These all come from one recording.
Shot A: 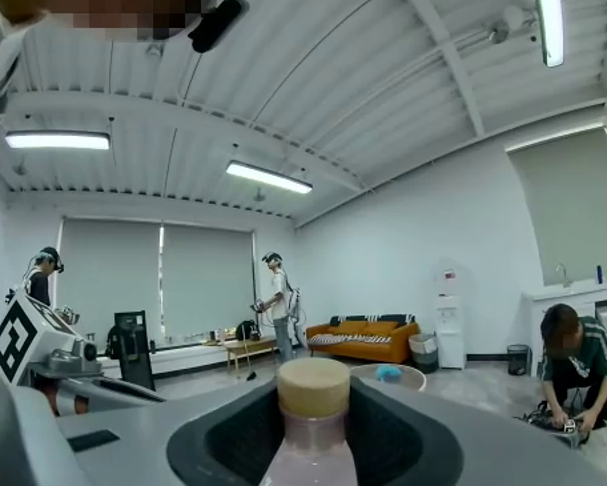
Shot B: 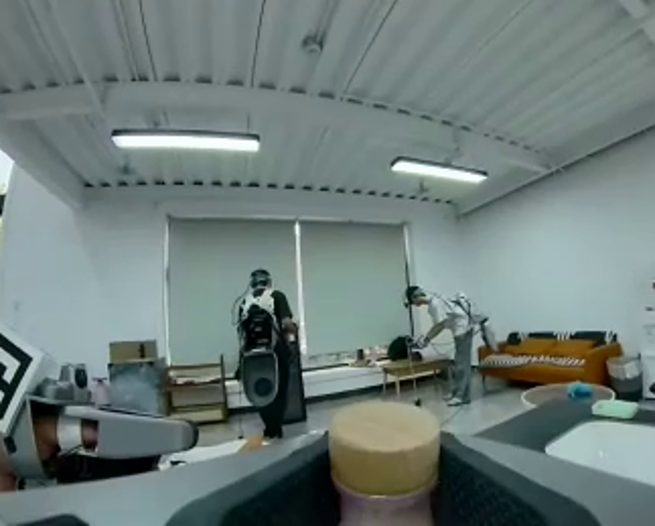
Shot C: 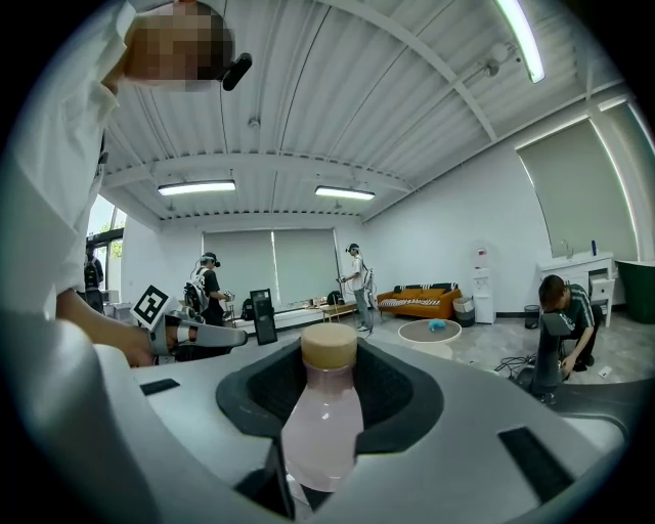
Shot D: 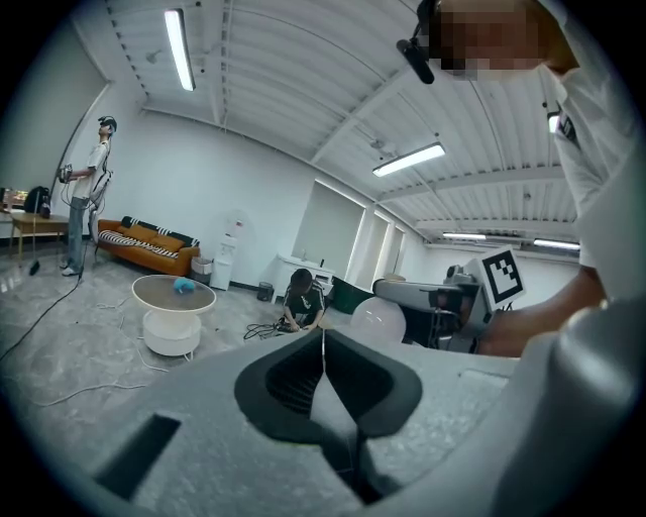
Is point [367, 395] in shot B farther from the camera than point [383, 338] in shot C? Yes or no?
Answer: Yes
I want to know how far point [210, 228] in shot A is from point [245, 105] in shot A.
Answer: Roughly 247 centimeters
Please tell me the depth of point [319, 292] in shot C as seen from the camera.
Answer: Roughly 423 centimeters
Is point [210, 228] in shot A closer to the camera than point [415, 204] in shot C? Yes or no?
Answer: No
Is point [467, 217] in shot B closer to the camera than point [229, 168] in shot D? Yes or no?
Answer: No
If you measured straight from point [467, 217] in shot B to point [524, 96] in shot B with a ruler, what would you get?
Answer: Roughly 291 centimeters
